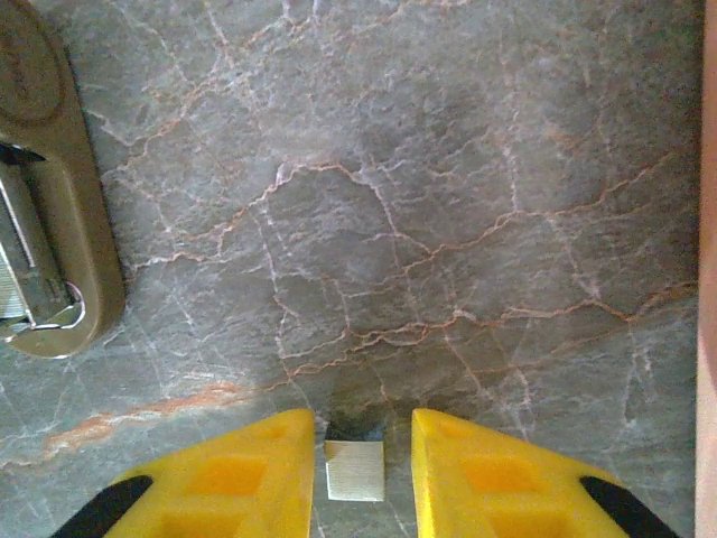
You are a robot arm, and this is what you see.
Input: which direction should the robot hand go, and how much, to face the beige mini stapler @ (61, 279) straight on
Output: Move the gripper 5.7 centimetres to the left and 3.5 centimetres up.
